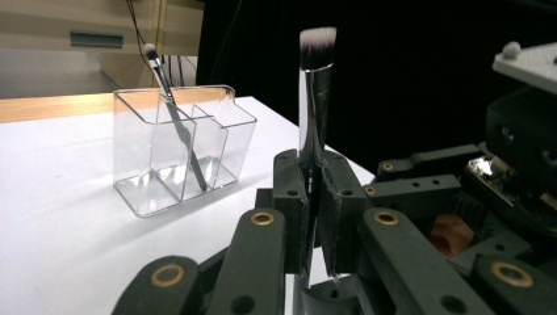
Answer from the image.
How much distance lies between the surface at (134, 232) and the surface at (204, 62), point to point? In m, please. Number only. 1.347
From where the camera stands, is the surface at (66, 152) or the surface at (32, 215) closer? surface at (32, 215)
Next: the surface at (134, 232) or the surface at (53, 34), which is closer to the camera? surface at (134, 232)
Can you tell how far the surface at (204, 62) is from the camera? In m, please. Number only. 1.448
